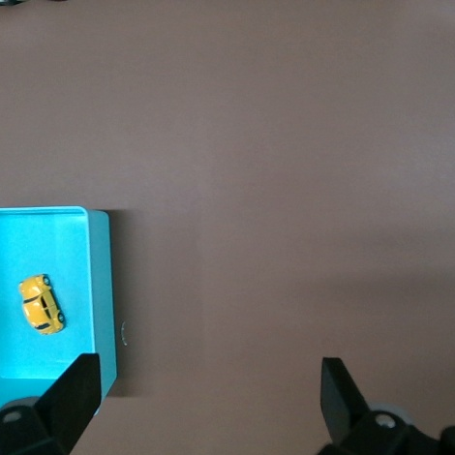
Express the location of the yellow beetle car relative to the camera as a 3D vector in centimetres, with the axes being x right, y down, z forward.
Answer: (-32.3, 13.3, 63.0)
